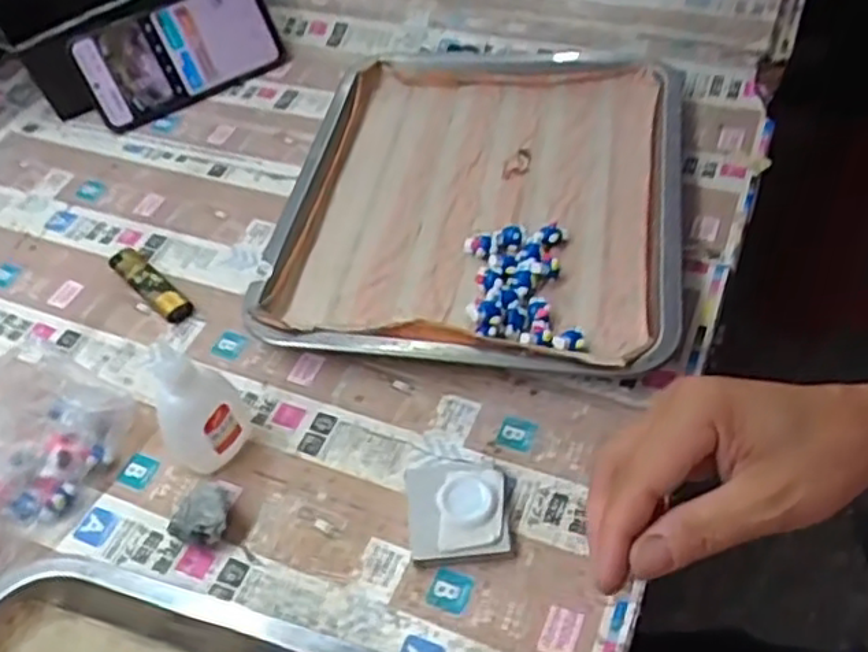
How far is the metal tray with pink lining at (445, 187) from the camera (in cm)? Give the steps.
Edge pixels: (244, 298), (682, 298)
Real span ≈ 30.4 cm
Apparent span = 682 - 244 = 438 px
Focal length ≈ 810 px
Distance = focal length * real span / apparent span = 810 * 30.4 / 438 = 56.2 cm
